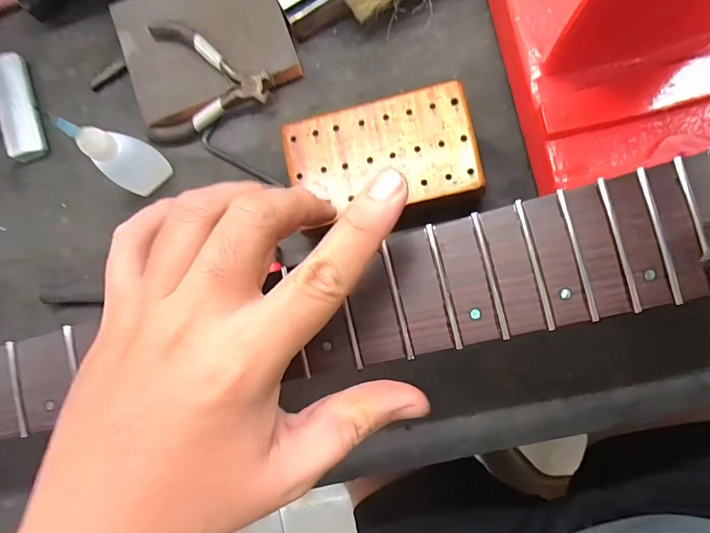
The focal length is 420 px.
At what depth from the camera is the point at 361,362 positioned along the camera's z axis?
19.4 centimetres

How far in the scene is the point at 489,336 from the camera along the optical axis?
187 millimetres

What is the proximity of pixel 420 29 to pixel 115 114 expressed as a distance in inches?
9.23

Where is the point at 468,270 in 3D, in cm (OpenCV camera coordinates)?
(5.3, 0.2, 19.1)

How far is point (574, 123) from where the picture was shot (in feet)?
0.791

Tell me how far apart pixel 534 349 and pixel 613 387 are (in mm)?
55

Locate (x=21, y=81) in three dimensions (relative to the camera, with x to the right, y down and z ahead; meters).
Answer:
(-0.258, -0.142, 0.345)

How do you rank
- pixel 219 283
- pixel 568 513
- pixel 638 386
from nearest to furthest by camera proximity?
pixel 219 283, pixel 638 386, pixel 568 513

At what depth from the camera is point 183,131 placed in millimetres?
315

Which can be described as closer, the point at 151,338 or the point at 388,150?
the point at 151,338

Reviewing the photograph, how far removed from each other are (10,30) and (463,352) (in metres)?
0.440

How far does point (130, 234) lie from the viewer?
0.586 feet

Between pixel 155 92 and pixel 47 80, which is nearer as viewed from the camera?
pixel 155 92

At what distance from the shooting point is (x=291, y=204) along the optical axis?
0.580 feet

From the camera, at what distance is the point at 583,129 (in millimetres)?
240

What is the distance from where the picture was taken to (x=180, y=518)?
0.147m

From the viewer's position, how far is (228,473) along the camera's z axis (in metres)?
0.147

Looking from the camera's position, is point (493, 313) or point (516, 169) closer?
point (493, 313)

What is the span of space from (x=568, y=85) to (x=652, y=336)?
0.533ft

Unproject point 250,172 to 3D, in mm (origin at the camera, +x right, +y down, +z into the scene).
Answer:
(-76, -68, 314)

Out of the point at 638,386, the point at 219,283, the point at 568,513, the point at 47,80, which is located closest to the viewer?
the point at 219,283

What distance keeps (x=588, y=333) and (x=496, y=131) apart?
0.487 feet

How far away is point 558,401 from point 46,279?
37.9 cm
